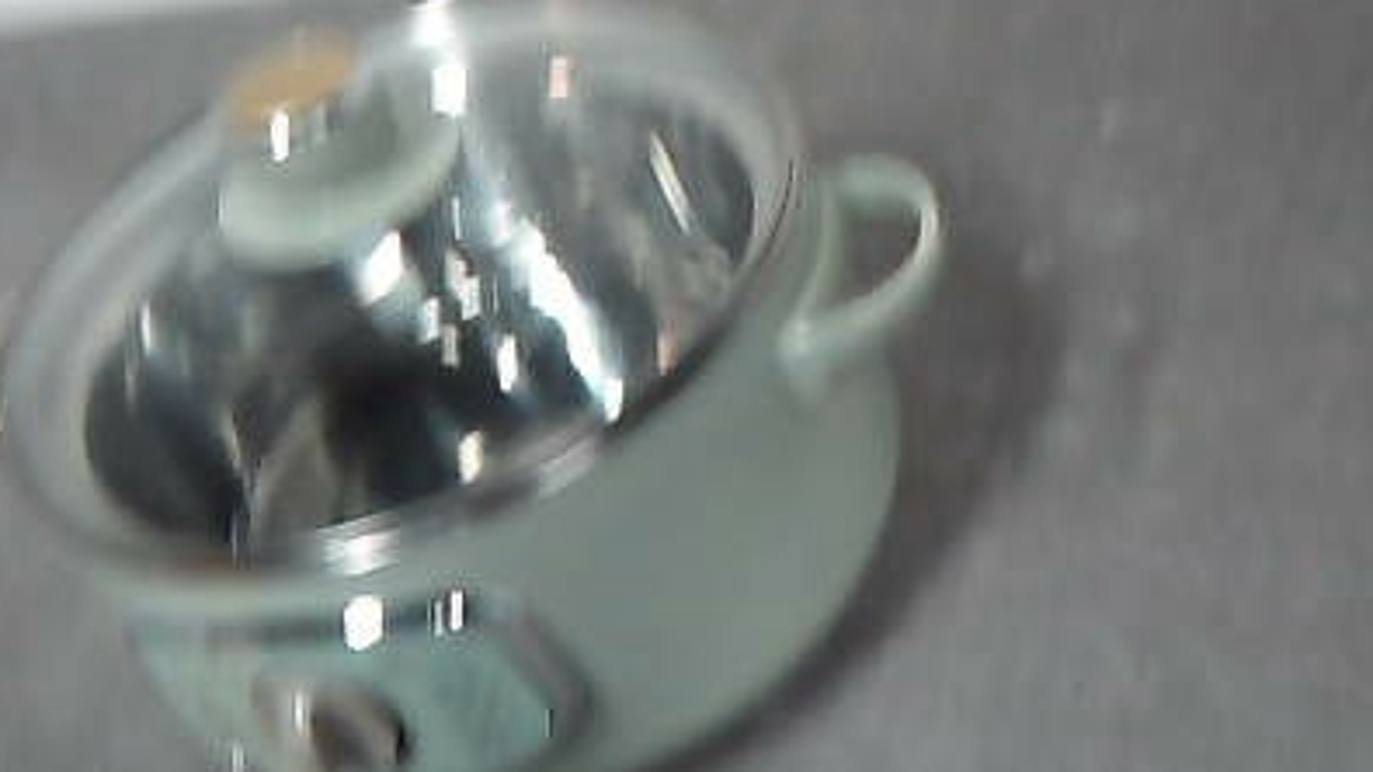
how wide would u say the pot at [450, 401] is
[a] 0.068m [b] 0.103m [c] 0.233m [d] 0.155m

c

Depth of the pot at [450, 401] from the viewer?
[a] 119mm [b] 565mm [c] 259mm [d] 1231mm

b

